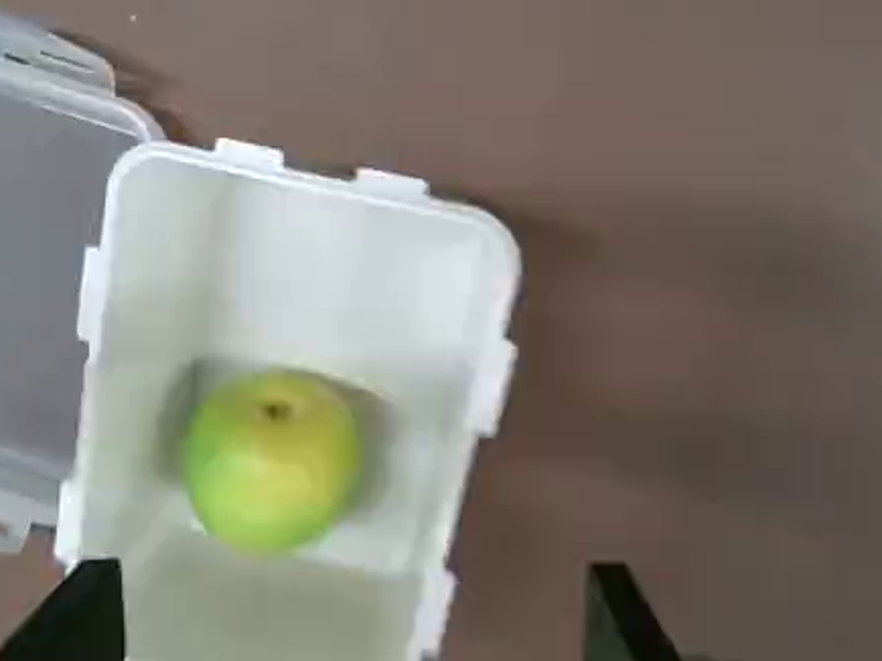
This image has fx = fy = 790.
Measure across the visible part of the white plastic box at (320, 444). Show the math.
Physical span ~ 15.0 cm
Edges: (83, 393), (464, 475)
Span in pixels = sqrt((464 - 83)**2 + (475 - 393)**2) = 390 px
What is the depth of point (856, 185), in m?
0.351
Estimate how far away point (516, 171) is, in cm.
36.6
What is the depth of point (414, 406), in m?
0.393
